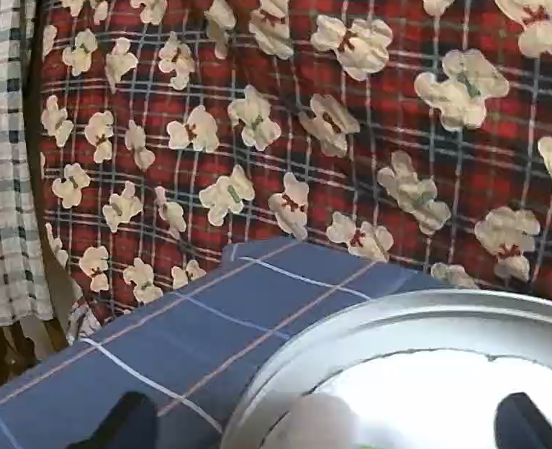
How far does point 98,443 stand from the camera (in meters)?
0.083

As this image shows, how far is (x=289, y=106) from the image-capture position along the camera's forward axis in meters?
0.451

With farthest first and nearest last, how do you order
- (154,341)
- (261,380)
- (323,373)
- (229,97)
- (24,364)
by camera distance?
1. (24,364)
2. (229,97)
3. (154,341)
4. (323,373)
5. (261,380)

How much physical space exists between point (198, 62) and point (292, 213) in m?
0.225

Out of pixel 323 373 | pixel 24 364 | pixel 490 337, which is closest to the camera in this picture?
pixel 323 373

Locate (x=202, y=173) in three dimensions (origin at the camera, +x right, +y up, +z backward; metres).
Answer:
(-0.095, 0.067, -0.561)

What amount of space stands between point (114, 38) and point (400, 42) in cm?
41.8

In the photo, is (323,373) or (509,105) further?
(509,105)

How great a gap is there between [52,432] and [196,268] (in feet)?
1.318

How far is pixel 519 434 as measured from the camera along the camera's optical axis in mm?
85

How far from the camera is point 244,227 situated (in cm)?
55.3

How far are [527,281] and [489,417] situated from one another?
17.9 centimetres

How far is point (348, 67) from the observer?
0.376 metres

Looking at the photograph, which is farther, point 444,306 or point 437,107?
point 437,107

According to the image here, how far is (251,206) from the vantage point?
543mm

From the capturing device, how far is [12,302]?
70.1 centimetres

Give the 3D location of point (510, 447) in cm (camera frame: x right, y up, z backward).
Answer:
(5.8, -5.5, -8.8)

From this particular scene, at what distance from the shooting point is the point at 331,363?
236 millimetres

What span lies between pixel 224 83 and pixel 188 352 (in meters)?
0.334

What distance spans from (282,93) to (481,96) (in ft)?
0.670

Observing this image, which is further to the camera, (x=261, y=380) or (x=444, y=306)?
(x=444, y=306)

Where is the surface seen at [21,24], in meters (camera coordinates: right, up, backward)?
(-0.425, 0.340, -0.587)

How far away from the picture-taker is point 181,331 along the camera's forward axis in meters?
0.316
